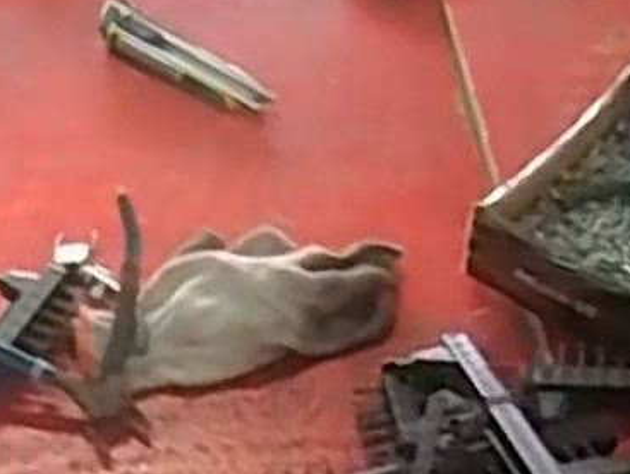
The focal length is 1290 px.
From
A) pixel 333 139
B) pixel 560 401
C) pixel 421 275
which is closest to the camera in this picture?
pixel 560 401

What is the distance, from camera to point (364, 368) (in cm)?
69.2

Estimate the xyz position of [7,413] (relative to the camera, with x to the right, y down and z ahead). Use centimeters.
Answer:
(-16.0, 9.2, 67.1)

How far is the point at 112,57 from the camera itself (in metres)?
0.907

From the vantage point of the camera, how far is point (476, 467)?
0.578 m

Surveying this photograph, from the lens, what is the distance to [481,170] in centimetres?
80.9

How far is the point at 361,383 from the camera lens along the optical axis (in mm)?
685

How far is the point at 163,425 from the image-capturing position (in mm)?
664

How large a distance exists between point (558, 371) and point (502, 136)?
8.77 inches

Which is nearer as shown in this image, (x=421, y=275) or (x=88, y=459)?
(x=88, y=459)

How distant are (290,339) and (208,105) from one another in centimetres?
24.3

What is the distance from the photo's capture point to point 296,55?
91.3cm

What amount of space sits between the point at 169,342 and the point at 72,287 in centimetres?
7.2

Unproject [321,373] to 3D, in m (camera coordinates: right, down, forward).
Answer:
(0.004, 0.073, 0.690)

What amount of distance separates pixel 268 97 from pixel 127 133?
9.7 cm

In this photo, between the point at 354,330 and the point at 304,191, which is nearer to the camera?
the point at 354,330

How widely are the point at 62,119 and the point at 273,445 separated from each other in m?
0.320

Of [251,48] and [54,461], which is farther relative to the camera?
[251,48]

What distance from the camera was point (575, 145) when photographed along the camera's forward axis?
30.67 inches

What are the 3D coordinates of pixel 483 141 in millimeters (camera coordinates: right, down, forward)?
(109, -61, 832)

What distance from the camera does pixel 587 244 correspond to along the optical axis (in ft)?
2.399

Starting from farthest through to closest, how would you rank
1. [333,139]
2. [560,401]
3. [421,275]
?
[333,139] → [421,275] → [560,401]

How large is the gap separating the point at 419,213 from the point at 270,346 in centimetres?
14.6
